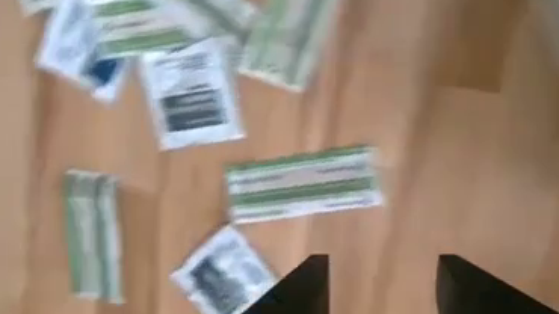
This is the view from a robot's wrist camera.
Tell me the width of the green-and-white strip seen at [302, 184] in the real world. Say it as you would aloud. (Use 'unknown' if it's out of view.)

four centimetres

